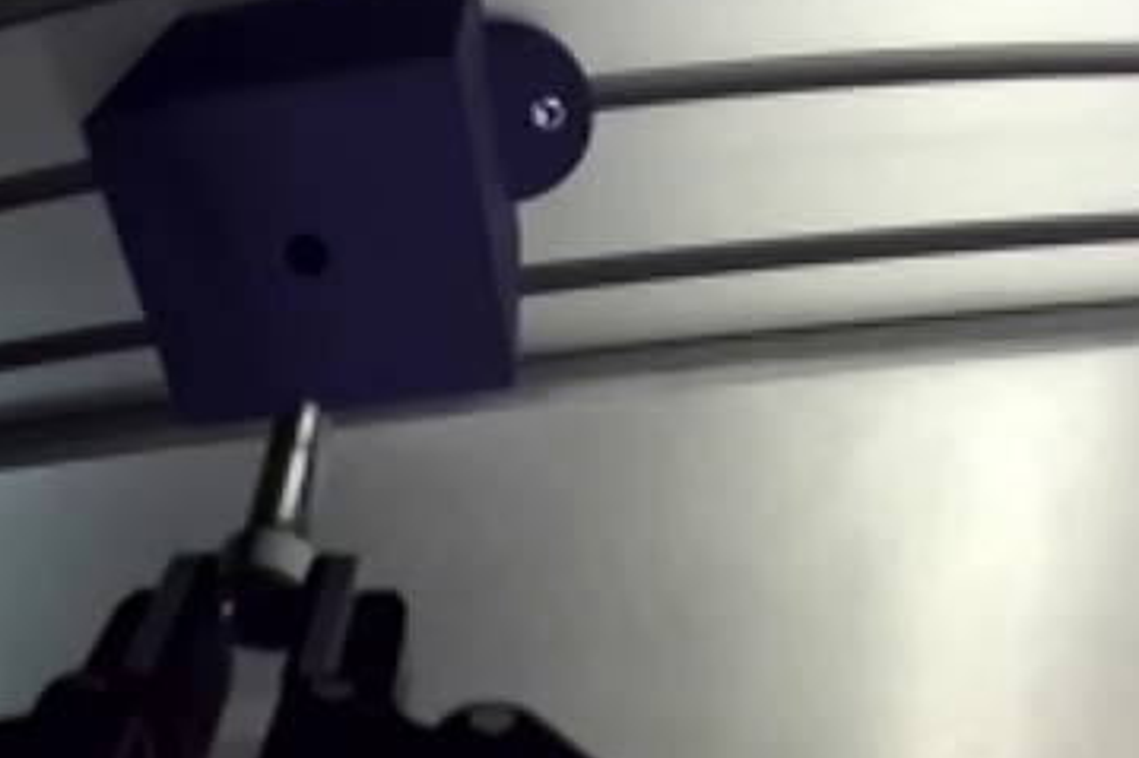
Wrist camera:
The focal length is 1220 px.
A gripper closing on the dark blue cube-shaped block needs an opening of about 0.08 meters.
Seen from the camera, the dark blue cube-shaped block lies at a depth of 0.22 meters.
